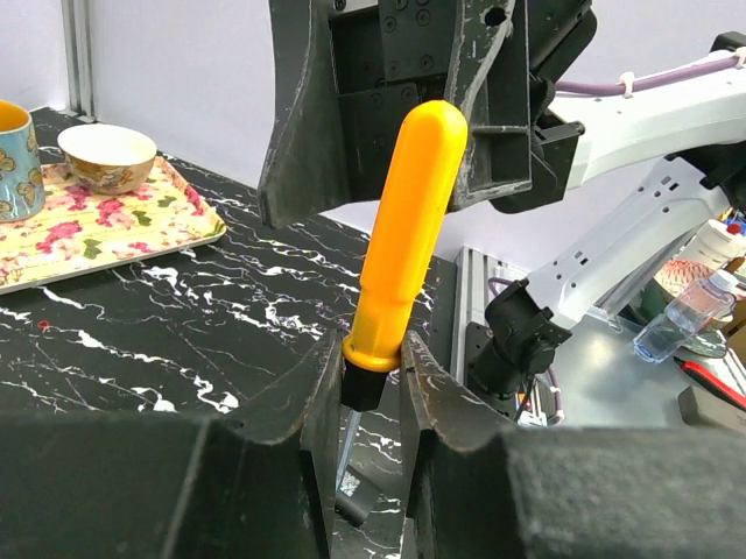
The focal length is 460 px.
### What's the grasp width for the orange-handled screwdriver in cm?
Around 1.6 centimetres

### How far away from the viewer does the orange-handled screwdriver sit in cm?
Around 10.9 centimetres

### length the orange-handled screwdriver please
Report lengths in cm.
Around 8.8 centimetres

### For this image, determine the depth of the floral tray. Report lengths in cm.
Around 55.8 centimetres

